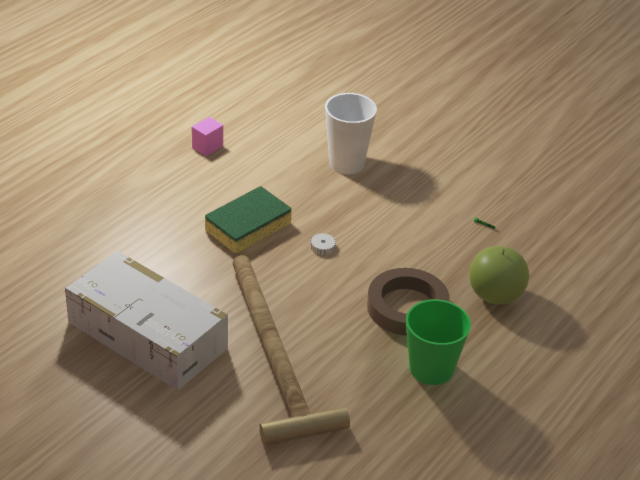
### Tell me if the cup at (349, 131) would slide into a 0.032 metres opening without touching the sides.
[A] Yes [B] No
[B]

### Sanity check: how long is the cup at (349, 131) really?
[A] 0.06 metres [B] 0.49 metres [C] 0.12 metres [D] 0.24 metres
[C]

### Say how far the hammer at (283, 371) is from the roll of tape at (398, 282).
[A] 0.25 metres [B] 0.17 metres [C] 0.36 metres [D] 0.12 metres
[A]

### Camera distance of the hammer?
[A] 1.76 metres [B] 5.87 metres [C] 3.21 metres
[A]

